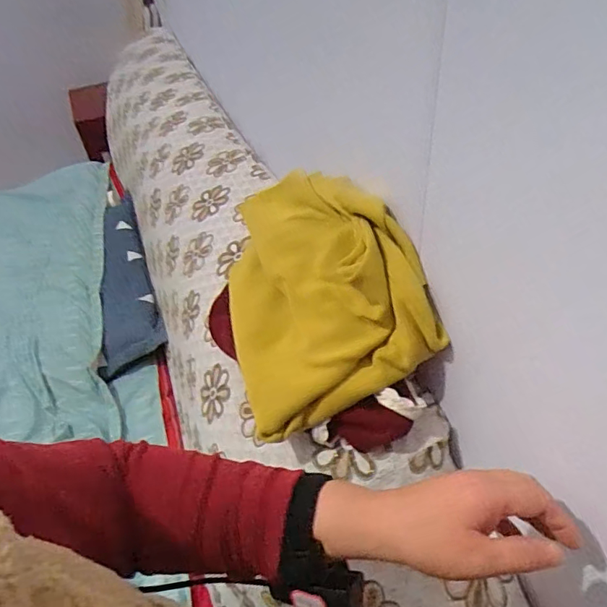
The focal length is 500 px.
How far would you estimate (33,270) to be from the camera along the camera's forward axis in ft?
4.862

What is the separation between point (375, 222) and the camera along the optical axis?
1.683ft

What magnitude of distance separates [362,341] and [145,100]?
1.112 meters

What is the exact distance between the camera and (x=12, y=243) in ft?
5.462

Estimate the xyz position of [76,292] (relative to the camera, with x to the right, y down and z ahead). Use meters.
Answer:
(-0.592, -0.029, 1.294)

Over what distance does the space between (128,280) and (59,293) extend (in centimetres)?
17.7

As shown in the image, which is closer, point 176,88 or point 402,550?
point 402,550

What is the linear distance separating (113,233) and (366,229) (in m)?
1.185

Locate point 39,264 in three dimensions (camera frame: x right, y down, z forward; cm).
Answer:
(-80.8, -11.8, 152.0)

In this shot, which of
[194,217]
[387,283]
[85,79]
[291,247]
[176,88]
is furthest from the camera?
[85,79]

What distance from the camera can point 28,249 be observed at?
161.0 centimetres

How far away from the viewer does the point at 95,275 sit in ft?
4.693

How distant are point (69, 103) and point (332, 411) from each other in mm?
2368

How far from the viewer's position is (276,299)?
0.591 m

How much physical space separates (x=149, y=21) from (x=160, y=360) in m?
1.658

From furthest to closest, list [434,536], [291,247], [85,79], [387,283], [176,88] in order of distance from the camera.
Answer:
1. [85,79]
2. [176,88]
3. [291,247]
4. [387,283]
5. [434,536]

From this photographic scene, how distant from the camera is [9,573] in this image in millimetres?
179

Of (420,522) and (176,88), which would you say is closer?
(420,522)

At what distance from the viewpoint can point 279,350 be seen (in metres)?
0.555

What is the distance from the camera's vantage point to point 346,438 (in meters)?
0.534

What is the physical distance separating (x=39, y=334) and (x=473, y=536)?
116.1 centimetres

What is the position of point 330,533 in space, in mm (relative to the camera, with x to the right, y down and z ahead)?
(18, 155, 334)

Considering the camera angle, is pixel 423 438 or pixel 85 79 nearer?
pixel 423 438
